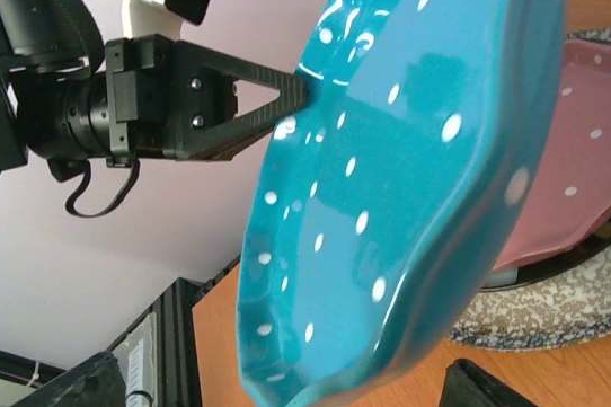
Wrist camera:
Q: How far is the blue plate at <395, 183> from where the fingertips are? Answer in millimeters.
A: 65 millimeters
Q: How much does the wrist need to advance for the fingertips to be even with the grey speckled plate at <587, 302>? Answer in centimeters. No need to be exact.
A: 14 centimeters
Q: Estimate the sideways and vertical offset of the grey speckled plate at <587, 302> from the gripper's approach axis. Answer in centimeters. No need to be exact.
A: right 18 centimeters, down 9 centimeters
